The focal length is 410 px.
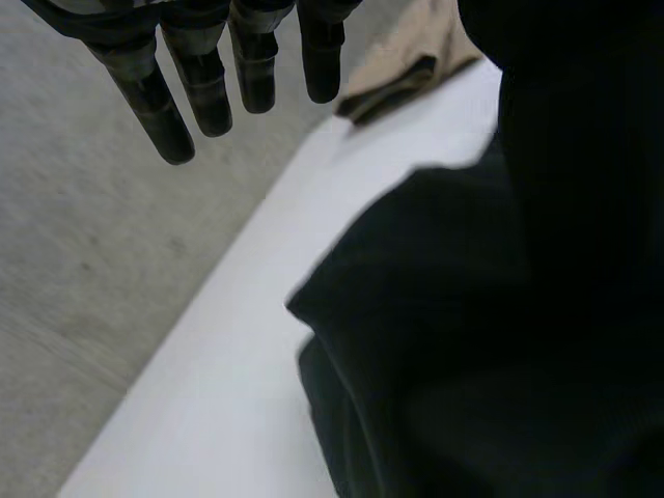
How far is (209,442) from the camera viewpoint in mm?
329

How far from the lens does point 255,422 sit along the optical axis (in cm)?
30.2

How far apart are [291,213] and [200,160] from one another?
242mm

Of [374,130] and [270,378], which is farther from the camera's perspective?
[374,130]

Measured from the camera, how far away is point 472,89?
451 millimetres

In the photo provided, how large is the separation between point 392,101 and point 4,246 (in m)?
0.55

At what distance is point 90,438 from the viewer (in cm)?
52.6

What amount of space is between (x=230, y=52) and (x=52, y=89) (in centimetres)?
35.2

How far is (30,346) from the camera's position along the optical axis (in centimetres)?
50.6

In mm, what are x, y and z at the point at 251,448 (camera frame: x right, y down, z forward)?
(-57, 138, 285)

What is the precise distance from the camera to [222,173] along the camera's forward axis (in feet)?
2.47

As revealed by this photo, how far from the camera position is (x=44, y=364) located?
51.1cm

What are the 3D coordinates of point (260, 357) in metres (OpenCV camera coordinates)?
(-0.065, 0.094, 0.366)

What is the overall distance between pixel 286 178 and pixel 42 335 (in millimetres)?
463

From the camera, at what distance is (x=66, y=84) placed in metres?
0.60

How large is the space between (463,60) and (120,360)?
610 millimetres

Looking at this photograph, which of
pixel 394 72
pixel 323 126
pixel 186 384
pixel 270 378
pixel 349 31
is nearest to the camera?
pixel 270 378

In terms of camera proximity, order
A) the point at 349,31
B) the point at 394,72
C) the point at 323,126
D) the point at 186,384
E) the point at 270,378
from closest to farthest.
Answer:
1. the point at 270,378
2. the point at 186,384
3. the point at 394,72
4. the point at 323,126
5. the point at 349,31

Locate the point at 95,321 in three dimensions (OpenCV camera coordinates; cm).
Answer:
(-32.9, 9.5, 56.1)

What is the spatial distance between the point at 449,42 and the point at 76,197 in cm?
55.1

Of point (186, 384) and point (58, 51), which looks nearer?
point (186, 384)

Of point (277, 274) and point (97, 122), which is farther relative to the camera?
point (97, 122)

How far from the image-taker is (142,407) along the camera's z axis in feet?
1.59
